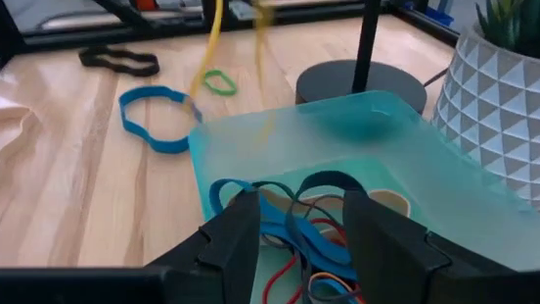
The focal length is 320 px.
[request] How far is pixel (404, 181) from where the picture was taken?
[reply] 0.294 meters.
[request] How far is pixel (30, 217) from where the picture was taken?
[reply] 0.271 meters.
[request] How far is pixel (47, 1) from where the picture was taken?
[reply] 2.958 meters.
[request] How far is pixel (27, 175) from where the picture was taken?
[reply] 0.312 meters.
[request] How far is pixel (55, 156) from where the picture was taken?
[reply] 0.332 meters.
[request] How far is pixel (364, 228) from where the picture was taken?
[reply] 0.087 meters.
